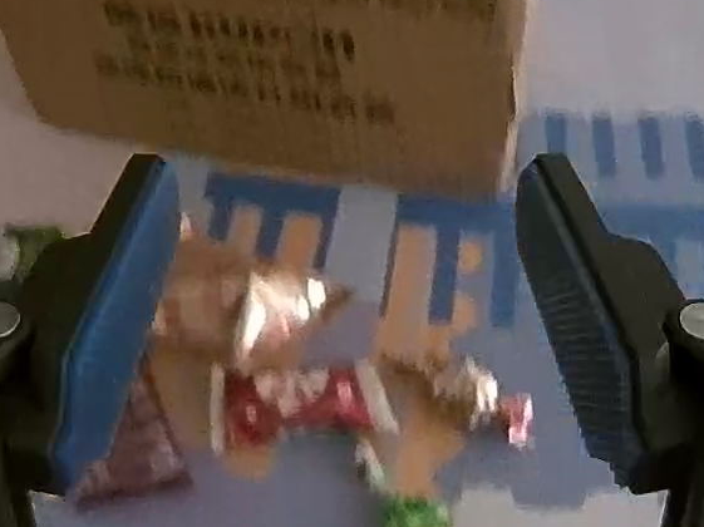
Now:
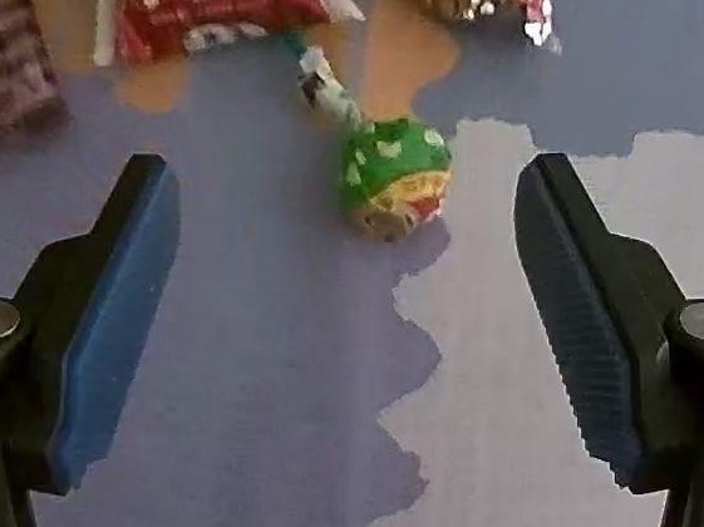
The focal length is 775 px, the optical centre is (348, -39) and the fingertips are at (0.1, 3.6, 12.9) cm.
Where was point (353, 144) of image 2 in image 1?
[389, 511]
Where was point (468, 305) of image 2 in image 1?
out of view
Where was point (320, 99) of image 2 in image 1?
[368, 479]
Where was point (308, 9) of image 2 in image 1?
[361, 423]
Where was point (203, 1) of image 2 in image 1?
[289, 418]
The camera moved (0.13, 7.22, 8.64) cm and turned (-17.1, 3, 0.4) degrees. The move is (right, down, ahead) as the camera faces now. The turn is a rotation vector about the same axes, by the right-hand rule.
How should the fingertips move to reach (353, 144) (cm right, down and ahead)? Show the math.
In image 1: (389, 511)
Lens distortion: too large to triangulate
Depth: about 16.0 cm
Right of the camera = (x - centre x) * depth / focal length = (353 - 348) * 16.0 / 775 = 0.1 cm
Down from the camera = (y - centre y) * depth / focal length = (144 - (-39)) * 16.0 / 775 = 3.8 cm
Offset = (right, down, depth) - fingertips = (0.1, 3.8, 16.0) - (0.1, 3.6, 12.9) = (0.0, 0.2, 3.1) cm
Would closing now pinch that exact spot? no
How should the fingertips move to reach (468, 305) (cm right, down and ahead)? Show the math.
In image 1: out of view, so can't triangulate
Depth: about 15.6 cm
Right of the camera: about 2.6 cm
Down from the camera: about 7.5 cm
Offset = (right, down, depth) - fingertips = (2.6, 7.5, 15.6) - (0.1, 3.6, 12.9) = (2.5, 3.9, 2.7) cm
Would closing now pinch that exact spot? no
